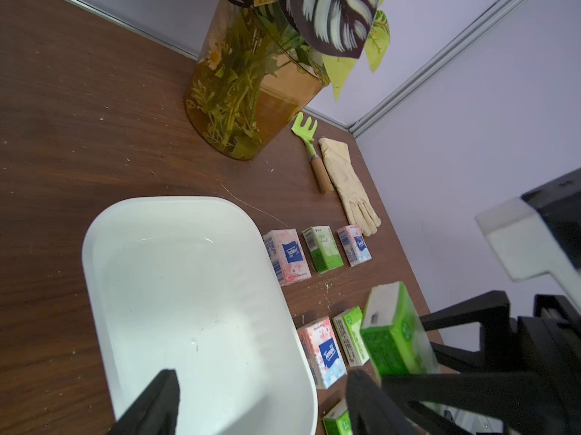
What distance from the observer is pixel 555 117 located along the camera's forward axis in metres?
0.606

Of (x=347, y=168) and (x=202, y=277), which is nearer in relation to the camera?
(x=202, y=277)

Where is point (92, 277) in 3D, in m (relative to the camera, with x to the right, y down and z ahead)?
(-0.138, 0.039, 0.155)

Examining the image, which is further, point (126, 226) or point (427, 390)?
point (126, 226)

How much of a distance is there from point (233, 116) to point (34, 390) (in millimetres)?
337

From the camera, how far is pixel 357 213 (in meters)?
0.597

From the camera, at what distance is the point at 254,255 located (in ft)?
0.899

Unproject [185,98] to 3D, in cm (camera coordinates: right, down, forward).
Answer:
(-16.3, -17.1, 37.6)

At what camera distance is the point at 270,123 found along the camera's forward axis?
37.0cm

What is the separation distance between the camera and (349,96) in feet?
2.387

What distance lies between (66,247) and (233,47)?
27.0 cm

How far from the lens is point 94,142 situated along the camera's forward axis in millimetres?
258

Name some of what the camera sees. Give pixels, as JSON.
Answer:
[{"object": "amber see-through vase", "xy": [252, 101]}]

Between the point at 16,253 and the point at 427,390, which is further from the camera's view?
the point at 16,253

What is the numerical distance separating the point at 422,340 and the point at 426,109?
0.742 metres

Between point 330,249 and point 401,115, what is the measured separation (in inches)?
22.07

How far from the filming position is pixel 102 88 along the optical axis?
0.961ft

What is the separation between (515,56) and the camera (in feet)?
2.146
